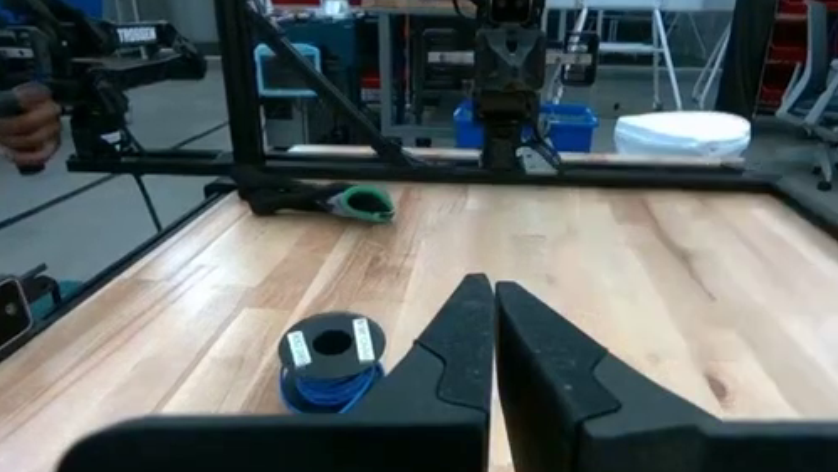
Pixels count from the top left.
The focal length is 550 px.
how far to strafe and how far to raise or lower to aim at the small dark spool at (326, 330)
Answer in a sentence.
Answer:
Shift it 8.7 centimetres left and 14.5 centimetres down.
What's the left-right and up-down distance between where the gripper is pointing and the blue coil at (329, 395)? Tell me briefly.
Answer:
Just 7.8 centimetres left and 16.3 centimetres down.
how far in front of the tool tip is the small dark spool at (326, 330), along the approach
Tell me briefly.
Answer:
20.9 centimetres more.
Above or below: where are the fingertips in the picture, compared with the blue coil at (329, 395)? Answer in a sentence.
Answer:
The fingertips appear above the blue coil at (329, 395) in the picture.
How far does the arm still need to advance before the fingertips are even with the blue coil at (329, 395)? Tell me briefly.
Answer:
About 16.8 centimetres along the axis.
